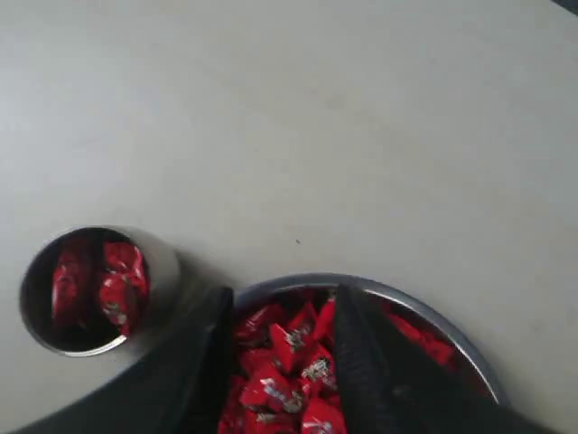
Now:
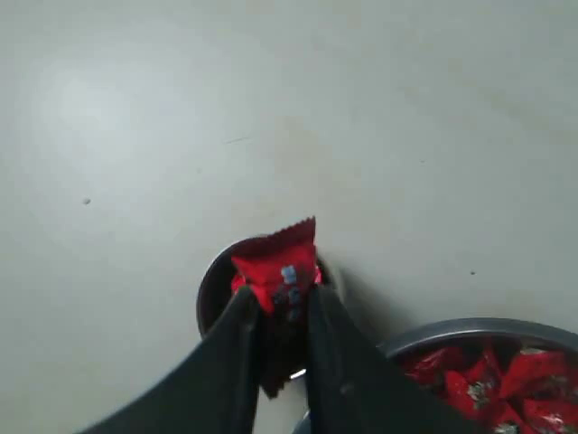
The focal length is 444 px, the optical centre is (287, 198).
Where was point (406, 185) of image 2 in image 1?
[235, 167]
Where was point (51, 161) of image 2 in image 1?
out of view
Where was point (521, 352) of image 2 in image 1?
[328, 299]
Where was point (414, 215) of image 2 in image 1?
[243, 193]
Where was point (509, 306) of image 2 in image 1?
[325, 263]
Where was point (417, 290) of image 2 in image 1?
[249, 260]
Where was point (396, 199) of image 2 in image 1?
[227, 180]
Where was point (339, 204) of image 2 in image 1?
[175, 190]
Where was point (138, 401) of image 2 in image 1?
on the gripper
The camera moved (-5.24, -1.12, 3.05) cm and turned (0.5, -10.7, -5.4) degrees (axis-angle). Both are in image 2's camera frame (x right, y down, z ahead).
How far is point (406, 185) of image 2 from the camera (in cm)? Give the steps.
Match in image 1: (235, 167)
Lens distortion: small
With the camera's turn undone = (235, 167) rotated by (-0.5, 10.7, 5.4) degrees = (321, 170)
Disparity in x = 321 - 406 = -85 px
Pixels from centre = 321 - 287 = 34 px
Depth = (focal length * move right - pixels from centre * move ahead) / disparity = (444 * (-5.24) - 34 * 3.05) / (-85) = (-2326.56 - 103.7) / (-85) = -2430.26 / (-85) = 28.6 cm
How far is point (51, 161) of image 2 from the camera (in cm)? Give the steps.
Match in image 1: out of view, so can't triangulate
Depth by eye ~ 32.4 cm
